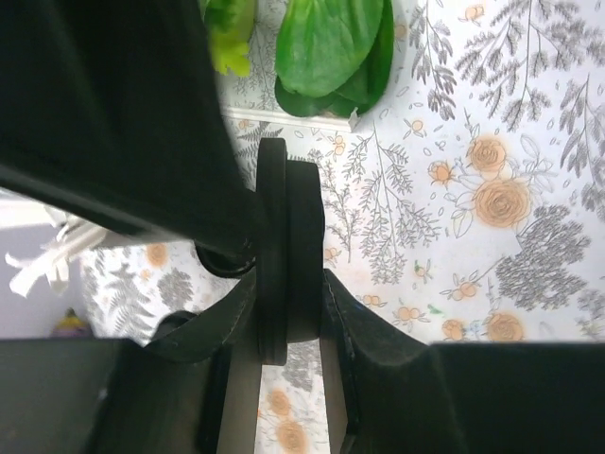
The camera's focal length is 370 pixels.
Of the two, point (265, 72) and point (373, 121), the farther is point (265, 72).
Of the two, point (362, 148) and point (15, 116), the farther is point (362, 148).
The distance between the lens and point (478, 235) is 313 millimetres.
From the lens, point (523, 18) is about 291 millimetres away.
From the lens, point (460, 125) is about 316 millimetres away.
